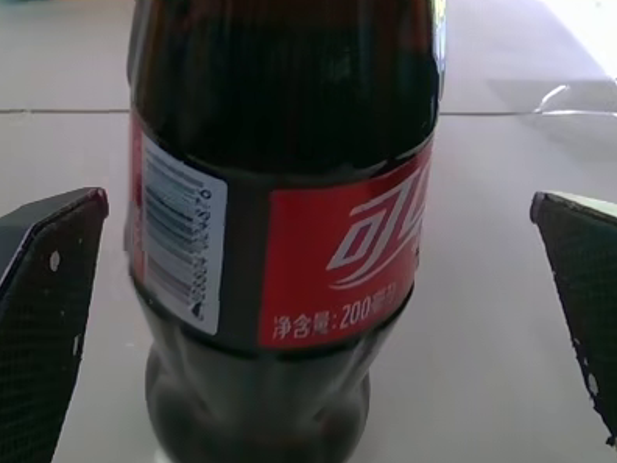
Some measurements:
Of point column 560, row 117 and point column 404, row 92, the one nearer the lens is point column 404, row 92.
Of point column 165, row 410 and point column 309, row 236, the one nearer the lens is point column 309, row 236.
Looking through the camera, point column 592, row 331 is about 3.6 inches away.
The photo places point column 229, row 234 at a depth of 3.6 inches.
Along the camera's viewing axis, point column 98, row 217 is 4.0 inches out.
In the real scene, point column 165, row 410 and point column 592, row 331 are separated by 4.1 inches, point to point.
